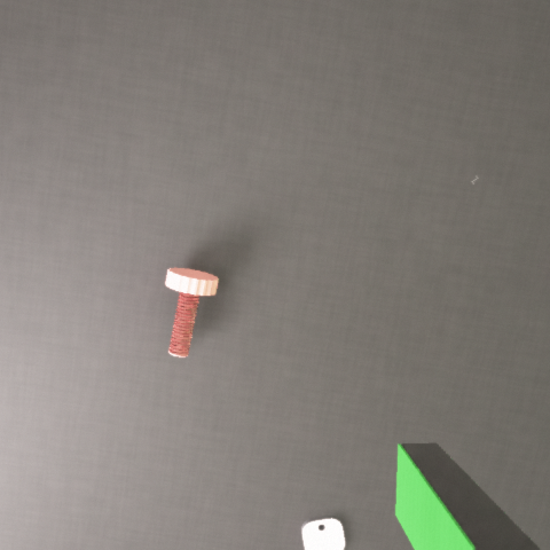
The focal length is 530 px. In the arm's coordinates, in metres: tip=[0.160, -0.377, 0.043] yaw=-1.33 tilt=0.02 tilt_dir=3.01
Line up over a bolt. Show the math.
Bolt: at (188, 301)
Going straight down, the gripper lands at: (207, 329)
Offset right in the image ≈ -0.008 m
Offset up in the image ≈ 0.017 m
Image right, in the arm's axes = (cos(yaw), sin(yaw)) = (cos(-1.33), sin(-1.33)) = (0.238, -0.971)
Image up, in the arm's axes = (-sin(yaw), cos(yaw)) = (0.971, 0.238)
Move = offset right * image right + offset up * image up = -0.008 * (0.238, -0.971) + 0.017 * (0.971, 0.238) = (0.015, 0.012) m
New position = tip + move = (0.160, -0.377) + (0.015, 0.012) = (0.175, -0.365) m
Distance to move = sqrt(0.015^2 + 0.012^2) = 0.019 m
Lined up to begin with (within 0.02 m)? 0.019 < 0.02, so yes
